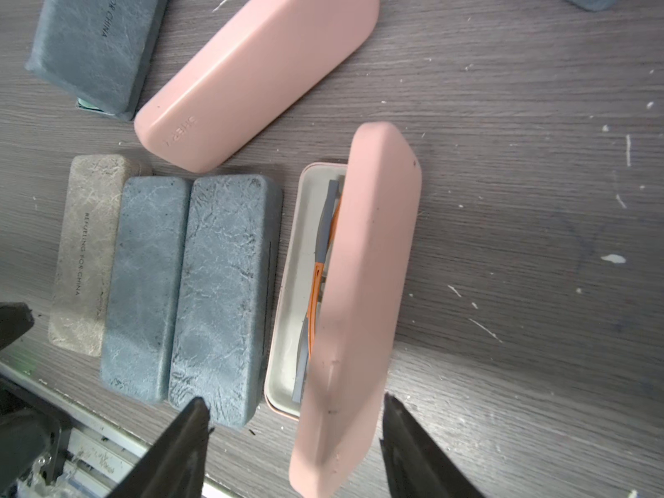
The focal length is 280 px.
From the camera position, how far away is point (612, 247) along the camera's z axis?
6.58 inches

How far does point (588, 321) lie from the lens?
0.167m

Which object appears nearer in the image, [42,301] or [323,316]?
[323,316]

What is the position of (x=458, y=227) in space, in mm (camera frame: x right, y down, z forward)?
(78, -13, 185)

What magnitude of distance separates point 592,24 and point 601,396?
0.192 meters

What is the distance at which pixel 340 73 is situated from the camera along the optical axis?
0.208m

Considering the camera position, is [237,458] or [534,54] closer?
[534,54]

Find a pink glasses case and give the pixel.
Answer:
(364,280)

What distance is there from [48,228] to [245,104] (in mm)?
294

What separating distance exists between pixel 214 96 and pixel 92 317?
7.61 inches

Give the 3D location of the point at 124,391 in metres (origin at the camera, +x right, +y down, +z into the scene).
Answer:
(-0.157, 0.101, 0.194)

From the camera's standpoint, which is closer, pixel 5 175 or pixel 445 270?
pixel 445 270

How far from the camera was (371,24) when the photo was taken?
7.15 inches

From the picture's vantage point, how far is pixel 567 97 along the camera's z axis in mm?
176

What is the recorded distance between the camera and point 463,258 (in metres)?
0.183

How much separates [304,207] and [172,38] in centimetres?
21.1

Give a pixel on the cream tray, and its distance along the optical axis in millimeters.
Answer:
[291, 301], 190 millimeters

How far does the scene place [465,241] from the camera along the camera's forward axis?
0.183 metres

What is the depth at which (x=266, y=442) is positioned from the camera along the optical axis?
0.672 ft
